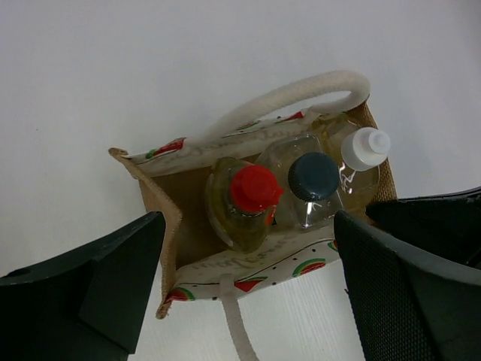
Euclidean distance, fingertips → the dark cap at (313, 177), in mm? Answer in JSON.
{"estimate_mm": 79}
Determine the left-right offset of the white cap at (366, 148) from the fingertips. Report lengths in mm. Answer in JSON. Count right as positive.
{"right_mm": 89}
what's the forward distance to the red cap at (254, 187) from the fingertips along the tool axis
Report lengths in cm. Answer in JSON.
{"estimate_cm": 3}
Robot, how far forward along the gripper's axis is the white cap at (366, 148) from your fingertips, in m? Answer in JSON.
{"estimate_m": 0.08}
